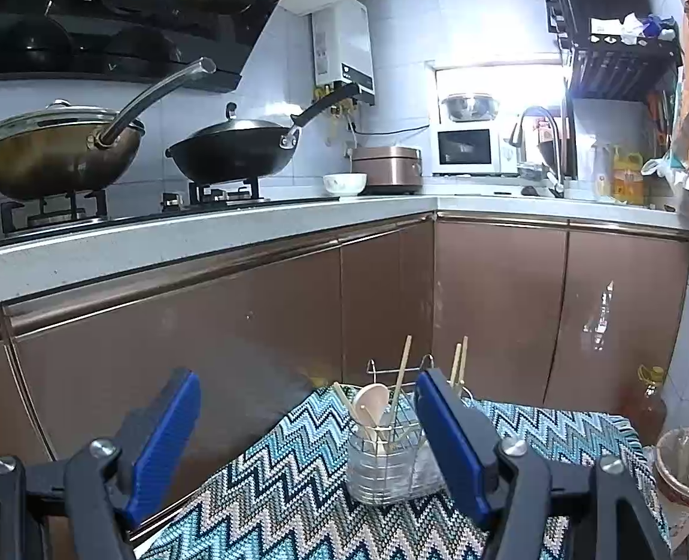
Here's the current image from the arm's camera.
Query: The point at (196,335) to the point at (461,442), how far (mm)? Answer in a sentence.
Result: Between the point at (196,335) and the point at (461,442), the distance is 397 millimetres.
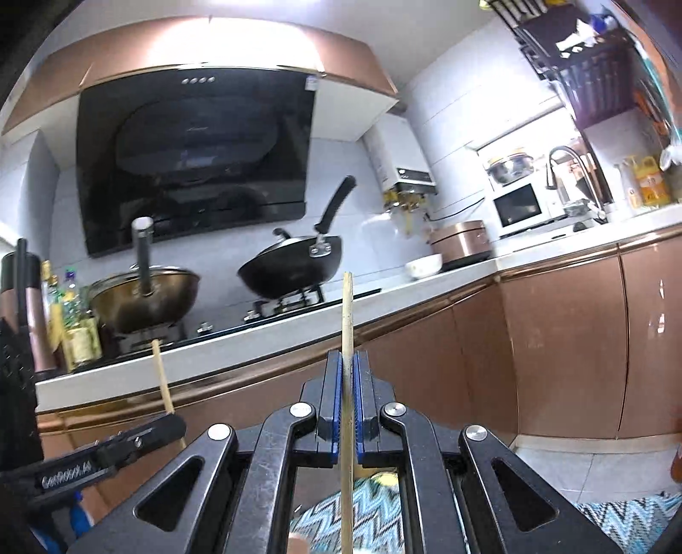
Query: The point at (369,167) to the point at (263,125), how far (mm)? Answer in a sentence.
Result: Between the point at (369,167) and the point at (263,125), the distance is 761 millimetres.
